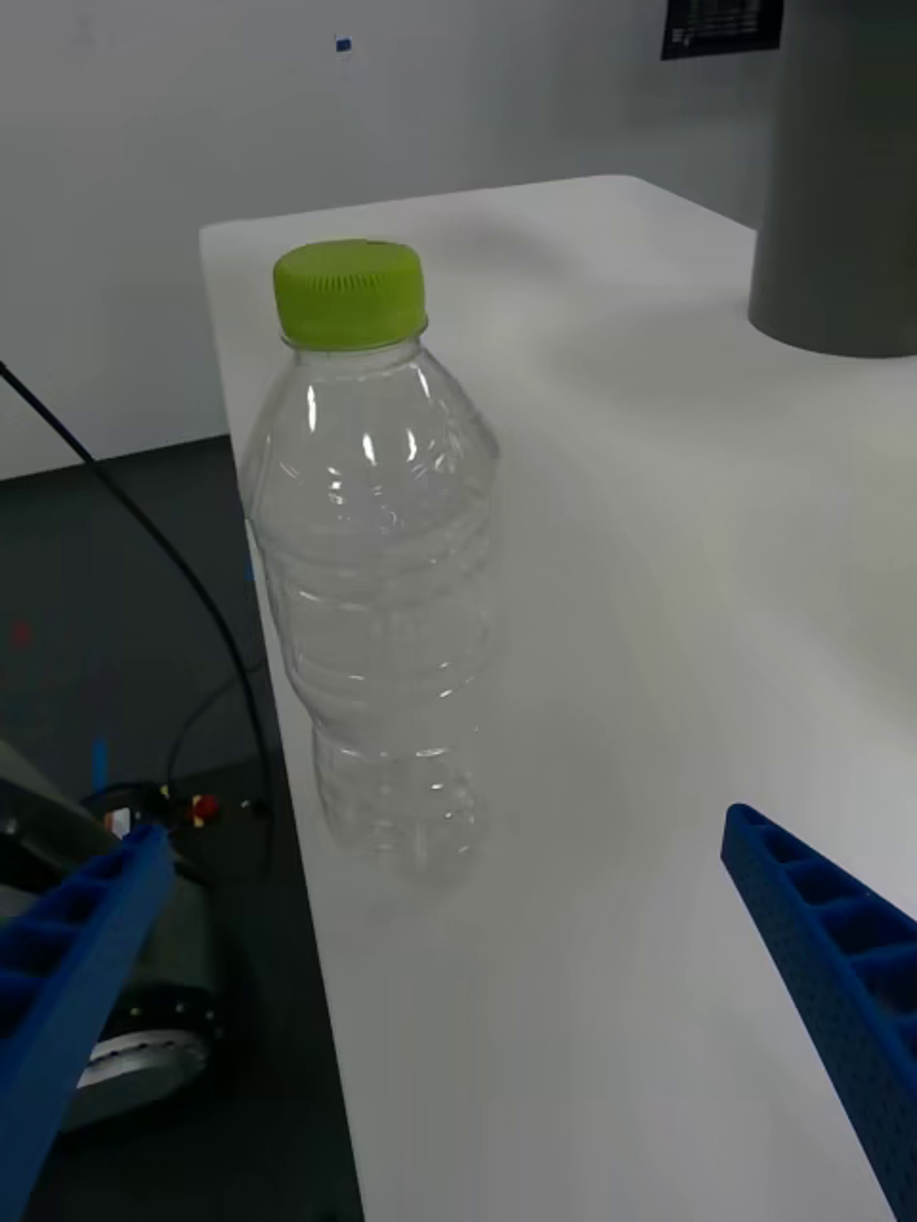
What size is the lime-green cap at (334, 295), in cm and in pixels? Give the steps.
Real size ≈ 3.0 cm
Edges: (277, 300), (423, 288)
Apparent size = √((423 − 277)² + (300 − 288)²) = 146 px
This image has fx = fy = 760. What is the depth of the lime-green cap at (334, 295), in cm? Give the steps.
Depth = focal length × real size ÷ apparent size = 760 × 3.0 ÷ 146 = 15.6 cm
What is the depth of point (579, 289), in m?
0.721
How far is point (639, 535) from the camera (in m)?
0.422
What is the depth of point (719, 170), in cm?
200.3
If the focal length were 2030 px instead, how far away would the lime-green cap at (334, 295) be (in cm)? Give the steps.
Depth = focal length × real size ÷ apparent size = 2030 × 3.0 ÷ 146 = 41.7 cm
